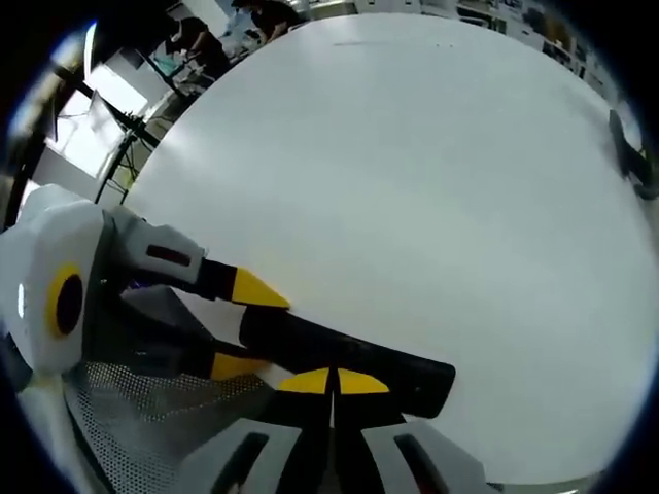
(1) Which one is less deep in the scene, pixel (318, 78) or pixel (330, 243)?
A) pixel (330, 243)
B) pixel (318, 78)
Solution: A) pixel (330, 243)
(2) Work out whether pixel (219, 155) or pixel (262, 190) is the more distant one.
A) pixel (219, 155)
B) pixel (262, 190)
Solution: A) pixel (219, 155)
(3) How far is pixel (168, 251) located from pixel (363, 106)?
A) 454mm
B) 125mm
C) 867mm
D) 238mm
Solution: D) 238mm
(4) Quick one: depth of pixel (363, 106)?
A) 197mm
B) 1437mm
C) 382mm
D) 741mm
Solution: A) 197mm
